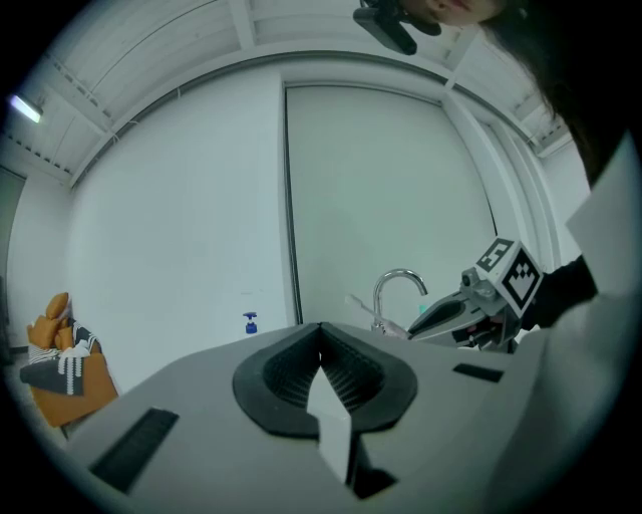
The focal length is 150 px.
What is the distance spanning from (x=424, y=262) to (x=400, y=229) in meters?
0.215

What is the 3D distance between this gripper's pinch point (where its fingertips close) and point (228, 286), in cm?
49.3

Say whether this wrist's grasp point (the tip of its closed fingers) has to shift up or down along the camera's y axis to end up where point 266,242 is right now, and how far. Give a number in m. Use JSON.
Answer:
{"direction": "up", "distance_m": 0.090}

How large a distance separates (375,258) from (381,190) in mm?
369

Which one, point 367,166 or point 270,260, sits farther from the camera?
point 367,166

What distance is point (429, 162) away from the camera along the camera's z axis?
2.612 ft

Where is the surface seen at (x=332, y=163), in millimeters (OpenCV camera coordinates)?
(72, -487, 742)

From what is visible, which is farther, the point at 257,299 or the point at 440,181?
the point at 440,181

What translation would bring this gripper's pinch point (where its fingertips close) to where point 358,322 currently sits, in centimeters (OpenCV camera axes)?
(16.4, 25.0, 50.3)

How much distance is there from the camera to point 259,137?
0.568 metres

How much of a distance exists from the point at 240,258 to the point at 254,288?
11.6cm

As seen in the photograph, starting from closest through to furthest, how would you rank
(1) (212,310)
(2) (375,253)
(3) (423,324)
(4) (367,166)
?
1. (3) (423,324)
2. (1) (212,310)
3. (2) (375,253)
4. (4) (367,166)

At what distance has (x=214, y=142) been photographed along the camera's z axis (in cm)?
57.1

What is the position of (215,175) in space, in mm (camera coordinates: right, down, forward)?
(-454, -341, 540)

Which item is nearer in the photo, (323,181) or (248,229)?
(248,229)

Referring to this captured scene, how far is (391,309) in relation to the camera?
0.640 meters

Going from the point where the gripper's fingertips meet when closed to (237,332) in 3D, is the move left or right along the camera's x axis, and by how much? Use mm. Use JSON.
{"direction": "left", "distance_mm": 292}

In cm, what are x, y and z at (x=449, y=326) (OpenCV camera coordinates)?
(16.2, 9.1, 14.1)

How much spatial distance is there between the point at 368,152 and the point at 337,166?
0.768 feet

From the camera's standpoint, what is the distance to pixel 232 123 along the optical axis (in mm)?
589

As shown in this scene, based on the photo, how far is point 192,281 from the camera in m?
0.478

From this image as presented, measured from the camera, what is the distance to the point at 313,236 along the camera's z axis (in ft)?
2.205

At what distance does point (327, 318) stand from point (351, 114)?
4.193 ft

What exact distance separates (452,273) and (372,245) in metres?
0.533

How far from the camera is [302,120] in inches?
31.22

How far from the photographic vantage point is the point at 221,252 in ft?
1.614

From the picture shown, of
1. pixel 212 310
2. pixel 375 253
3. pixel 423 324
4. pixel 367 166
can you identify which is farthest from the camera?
pixel 367 166
